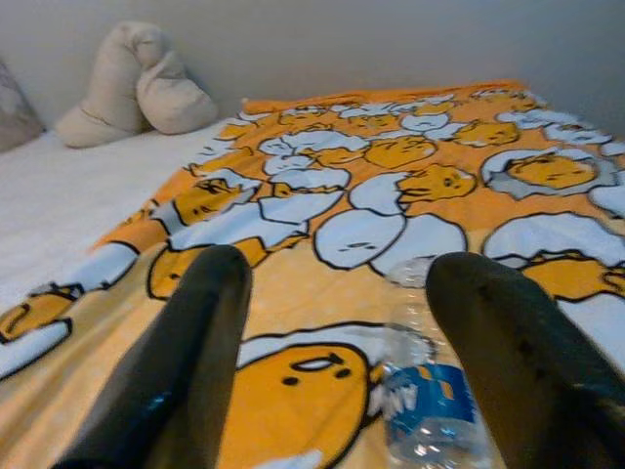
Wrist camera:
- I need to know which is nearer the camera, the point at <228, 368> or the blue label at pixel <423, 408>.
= point at <228, 368>
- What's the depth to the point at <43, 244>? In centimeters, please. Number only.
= 61.6
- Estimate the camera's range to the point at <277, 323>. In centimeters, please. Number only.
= 35.9
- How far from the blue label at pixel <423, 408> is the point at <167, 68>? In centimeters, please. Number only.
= 114.3
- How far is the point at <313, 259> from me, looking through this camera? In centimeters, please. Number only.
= 44.6
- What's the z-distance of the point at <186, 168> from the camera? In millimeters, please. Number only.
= 801
